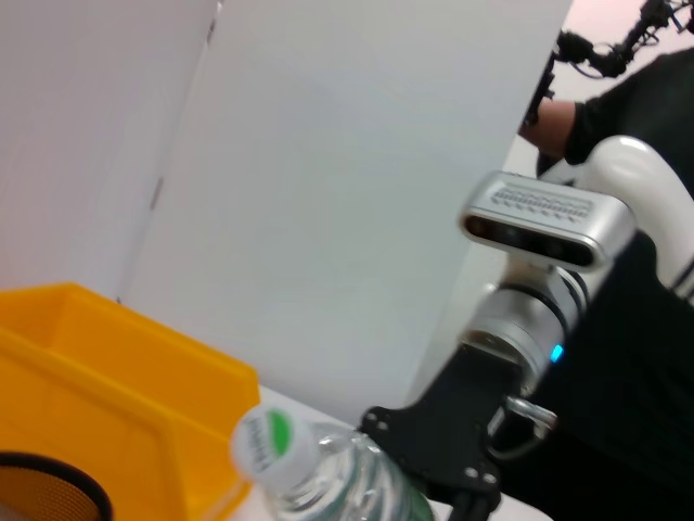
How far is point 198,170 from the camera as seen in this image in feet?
2.802

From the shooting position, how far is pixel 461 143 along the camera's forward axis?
83.1 centimetres

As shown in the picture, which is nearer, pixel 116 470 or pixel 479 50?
pixel 116 470

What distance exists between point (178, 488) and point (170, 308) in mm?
494

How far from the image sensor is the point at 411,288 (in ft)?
2.820

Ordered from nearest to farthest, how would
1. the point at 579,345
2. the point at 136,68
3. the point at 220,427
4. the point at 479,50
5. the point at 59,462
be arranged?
the point at 59,462, the point at 220,427, the point at 136,68, the point at 479,50, the point at 579,345

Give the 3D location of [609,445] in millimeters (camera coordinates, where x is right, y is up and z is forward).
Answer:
(425, -287, 1048)

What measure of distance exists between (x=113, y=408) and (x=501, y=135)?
1.941 feet

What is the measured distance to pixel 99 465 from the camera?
425 millimetres

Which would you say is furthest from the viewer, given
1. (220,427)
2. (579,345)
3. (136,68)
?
(579,345)

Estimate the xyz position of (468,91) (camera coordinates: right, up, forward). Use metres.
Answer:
(0.161, 0.212, 0.822)

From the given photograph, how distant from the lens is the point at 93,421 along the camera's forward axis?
1.382 feet

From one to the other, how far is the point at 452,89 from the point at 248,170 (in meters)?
0.276

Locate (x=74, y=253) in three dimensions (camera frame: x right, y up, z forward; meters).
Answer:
(-0.283, 0.010, 0.712)

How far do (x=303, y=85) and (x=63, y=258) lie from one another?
35.4cm

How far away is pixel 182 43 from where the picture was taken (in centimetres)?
76.4

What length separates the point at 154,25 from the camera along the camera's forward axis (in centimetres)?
68.5

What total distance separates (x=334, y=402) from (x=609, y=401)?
0.447 metres

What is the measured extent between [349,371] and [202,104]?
15.56 inches

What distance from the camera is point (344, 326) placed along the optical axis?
871 millimetres

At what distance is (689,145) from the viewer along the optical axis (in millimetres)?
843

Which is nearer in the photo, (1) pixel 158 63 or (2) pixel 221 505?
(2) pixel 221 505

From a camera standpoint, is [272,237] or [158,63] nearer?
[158,63]
